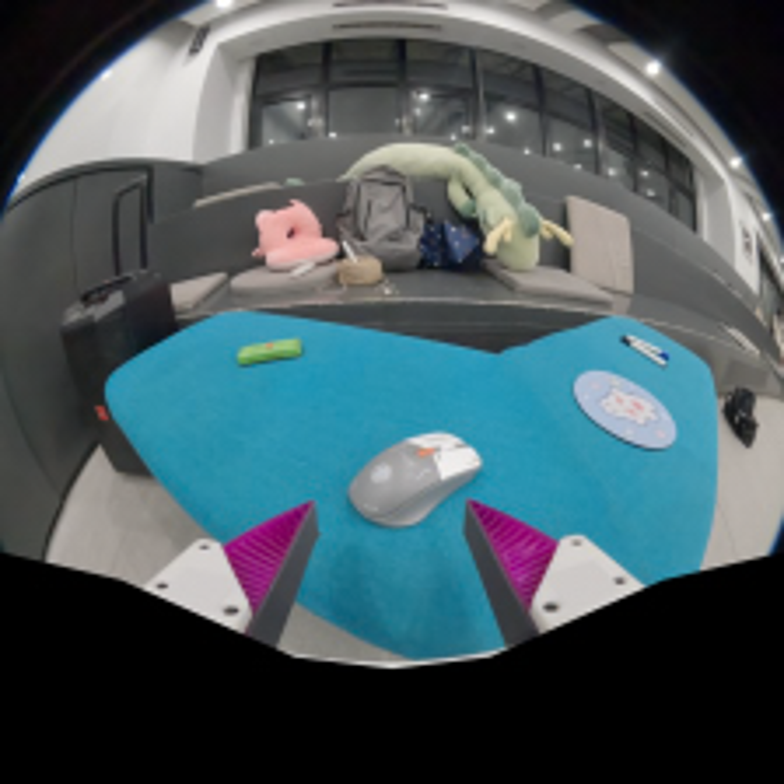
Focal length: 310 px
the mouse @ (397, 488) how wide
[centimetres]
That'd be about 6.0 centimetres.

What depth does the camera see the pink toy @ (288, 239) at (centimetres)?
Around 107.1 centimetres.

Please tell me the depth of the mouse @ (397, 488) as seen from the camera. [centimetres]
It's 23.4 centimetres away.

